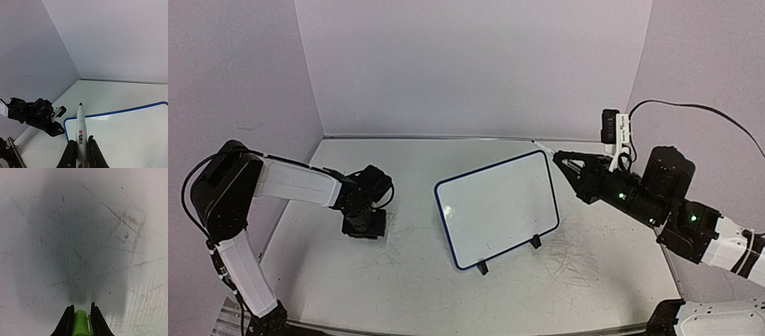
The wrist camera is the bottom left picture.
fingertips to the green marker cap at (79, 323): 23 mm
